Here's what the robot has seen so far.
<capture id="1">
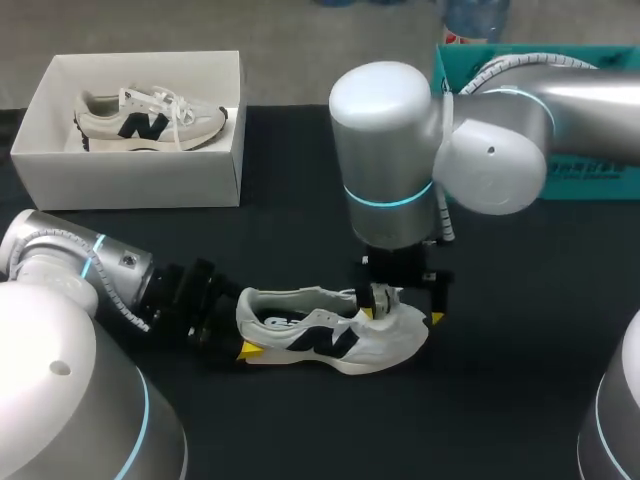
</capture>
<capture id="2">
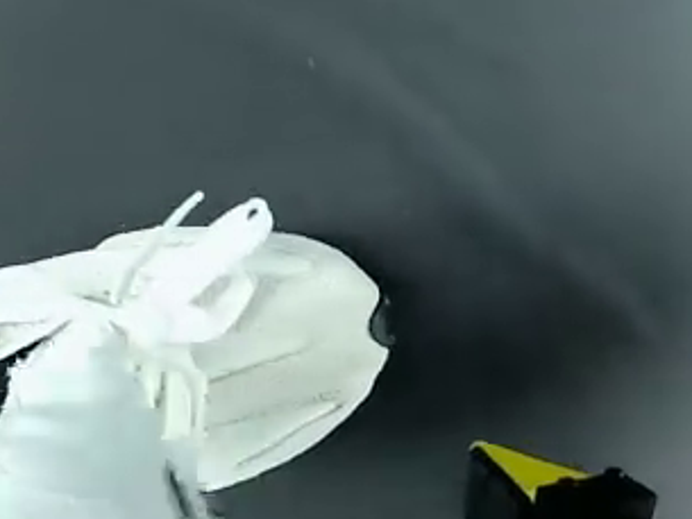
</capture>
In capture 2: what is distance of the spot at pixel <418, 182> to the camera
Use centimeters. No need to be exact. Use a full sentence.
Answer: The estimated depth of the spot at pixel <418, 182> from the camera is 23 centimetres.
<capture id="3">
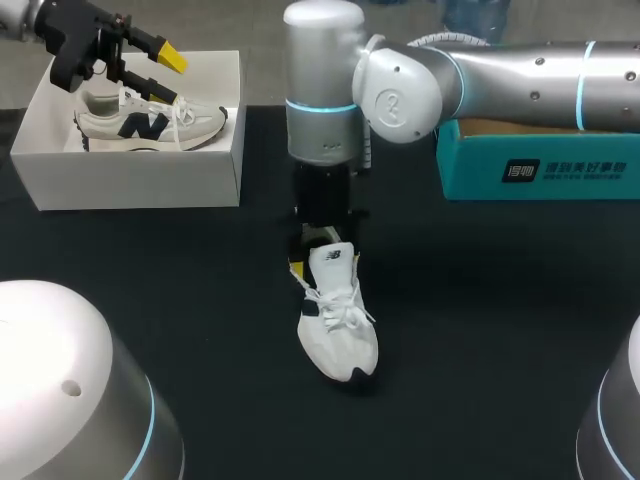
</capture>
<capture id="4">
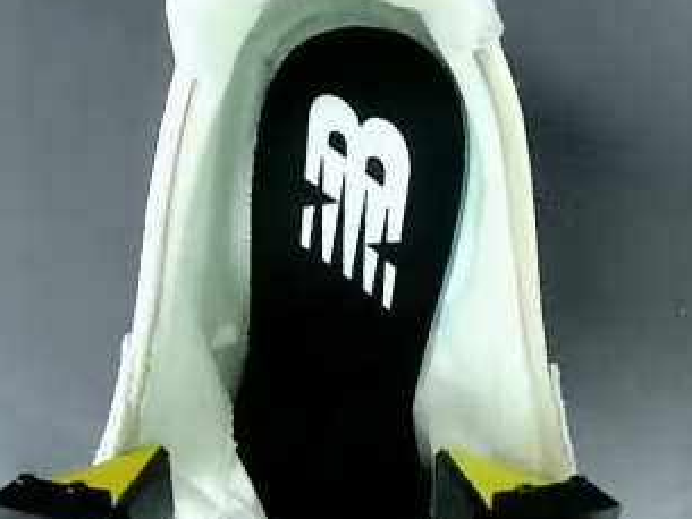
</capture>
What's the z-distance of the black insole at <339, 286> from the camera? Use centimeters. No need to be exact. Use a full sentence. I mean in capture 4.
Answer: Measured from the camera, the black insole at <339, 286> is 14 centimetres away.
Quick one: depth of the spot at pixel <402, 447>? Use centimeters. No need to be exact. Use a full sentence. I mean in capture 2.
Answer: The camera is separated from the spot at pixel <402, 447> by 22 centimetres.
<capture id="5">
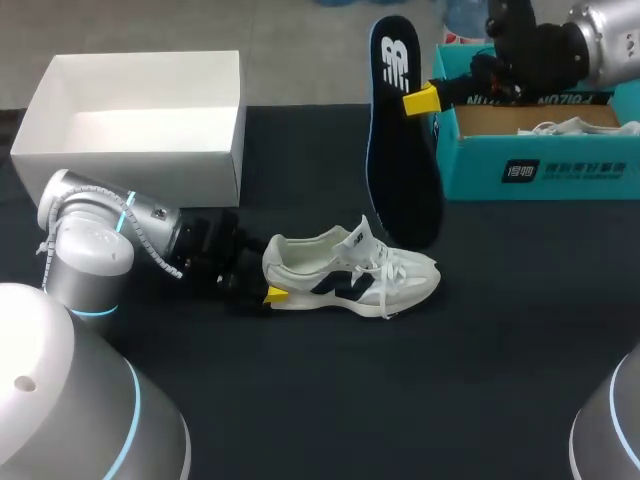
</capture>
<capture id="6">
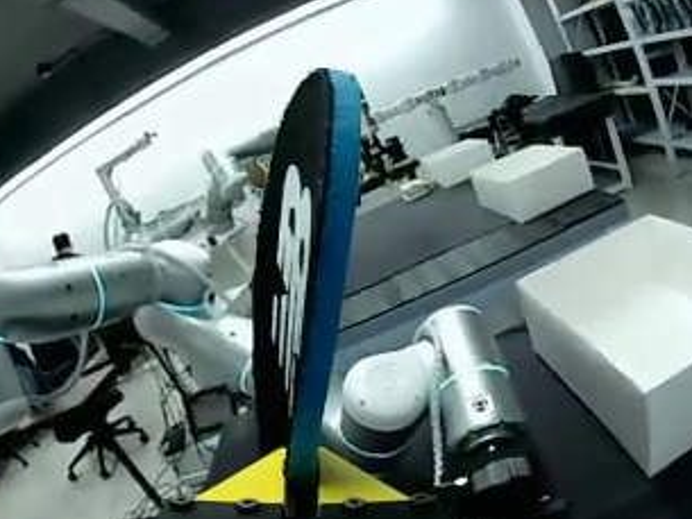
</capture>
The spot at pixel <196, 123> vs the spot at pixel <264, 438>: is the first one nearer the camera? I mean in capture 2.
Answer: no
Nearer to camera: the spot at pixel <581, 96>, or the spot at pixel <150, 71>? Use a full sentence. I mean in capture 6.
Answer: Looking at the spot at pixel <581, 96> and the spot at pixel <150, 71>, the camera sits closer to the spot at pixel <581, 96>.
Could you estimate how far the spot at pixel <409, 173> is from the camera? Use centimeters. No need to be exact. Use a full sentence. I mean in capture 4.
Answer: The spot at pixel <409, 173> appears at a camera distance of 13 centimetres.
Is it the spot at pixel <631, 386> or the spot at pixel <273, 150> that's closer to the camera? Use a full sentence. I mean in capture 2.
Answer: Comparing the spot at pixel <631, 386> with the spot at pixel <273, 150>, the nearer to the camera is the spot at pixel <273, 150>.
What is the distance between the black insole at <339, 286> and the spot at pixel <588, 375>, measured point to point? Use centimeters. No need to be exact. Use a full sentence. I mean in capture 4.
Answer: The direct distance between the black insole at <339, 286> and the spot at pixel <588, 375> works out to 13 centimetres.
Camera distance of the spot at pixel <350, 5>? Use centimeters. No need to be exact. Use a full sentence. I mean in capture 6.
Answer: The camera sees the spot at pixel <350, 5> at a depth of 422 centimetres.
